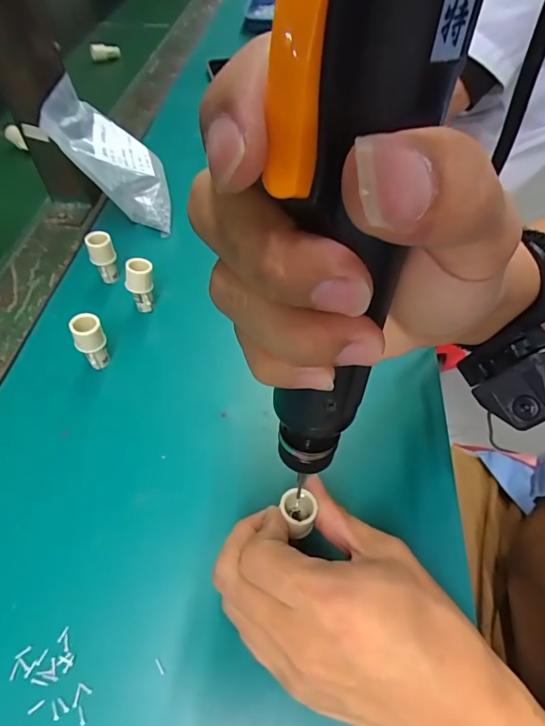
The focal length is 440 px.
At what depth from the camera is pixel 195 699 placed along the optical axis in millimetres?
205

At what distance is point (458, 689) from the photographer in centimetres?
17.0

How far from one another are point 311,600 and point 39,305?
29.9 centimetres

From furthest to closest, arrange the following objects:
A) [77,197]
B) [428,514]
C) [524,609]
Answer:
[77,197] > [524,609] > [428,514]

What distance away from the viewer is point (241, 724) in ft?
0.657

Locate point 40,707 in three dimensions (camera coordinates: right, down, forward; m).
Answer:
(-0.106, 0.157, 0.202)

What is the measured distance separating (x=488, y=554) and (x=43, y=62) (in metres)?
0.555

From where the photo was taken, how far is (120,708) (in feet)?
0.662

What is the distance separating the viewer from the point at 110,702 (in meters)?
0.203

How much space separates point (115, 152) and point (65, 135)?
1.68 inches

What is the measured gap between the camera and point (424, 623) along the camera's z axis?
17.5 cm

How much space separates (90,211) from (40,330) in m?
0.151

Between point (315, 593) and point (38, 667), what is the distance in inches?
5.71

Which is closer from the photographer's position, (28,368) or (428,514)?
(428,514)

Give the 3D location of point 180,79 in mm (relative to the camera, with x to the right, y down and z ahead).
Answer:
(-126, -389, 605)

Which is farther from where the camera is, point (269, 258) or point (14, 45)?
point (14, 45)

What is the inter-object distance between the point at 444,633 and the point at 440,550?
0.071m

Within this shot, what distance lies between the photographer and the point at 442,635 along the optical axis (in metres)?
0.176

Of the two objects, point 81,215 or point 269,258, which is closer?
point 269,258

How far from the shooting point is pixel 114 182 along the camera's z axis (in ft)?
1.215

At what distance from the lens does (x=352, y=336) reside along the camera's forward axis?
116 mm

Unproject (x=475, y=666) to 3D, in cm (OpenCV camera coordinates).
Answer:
(8.0, 11.9, 17.4)

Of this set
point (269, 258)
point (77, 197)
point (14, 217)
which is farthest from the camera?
point (14, 217)
